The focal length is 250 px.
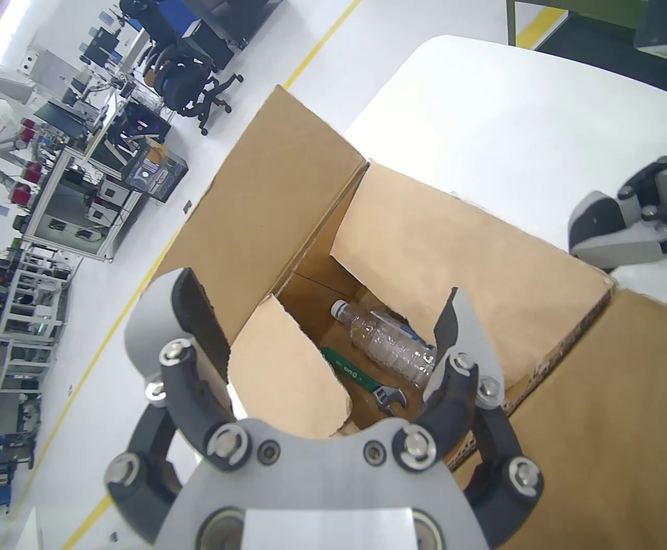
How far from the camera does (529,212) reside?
1.047 feet

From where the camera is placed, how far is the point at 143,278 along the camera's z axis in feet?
7.793

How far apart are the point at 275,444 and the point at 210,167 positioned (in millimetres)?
2676

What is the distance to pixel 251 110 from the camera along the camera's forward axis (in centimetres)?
218.5

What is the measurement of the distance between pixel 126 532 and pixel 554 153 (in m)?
2.852

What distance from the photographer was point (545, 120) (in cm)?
33.3

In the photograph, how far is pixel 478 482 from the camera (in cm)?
6.9

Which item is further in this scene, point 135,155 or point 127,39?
point 127,39

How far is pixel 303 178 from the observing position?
0.277m

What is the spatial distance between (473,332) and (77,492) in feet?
11.931

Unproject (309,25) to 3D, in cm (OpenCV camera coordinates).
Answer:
(-13.9, -230.7, 212.9)

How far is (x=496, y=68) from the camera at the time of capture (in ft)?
1.287

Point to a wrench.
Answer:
[364,378]

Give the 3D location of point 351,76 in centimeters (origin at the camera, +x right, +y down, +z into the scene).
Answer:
(17.8, -133.5, 159.0)

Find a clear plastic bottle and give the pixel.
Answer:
[388,344]

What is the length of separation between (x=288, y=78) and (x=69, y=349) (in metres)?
4.193

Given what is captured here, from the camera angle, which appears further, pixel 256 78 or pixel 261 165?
pixel 256 78

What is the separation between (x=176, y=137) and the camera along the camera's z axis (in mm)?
3045
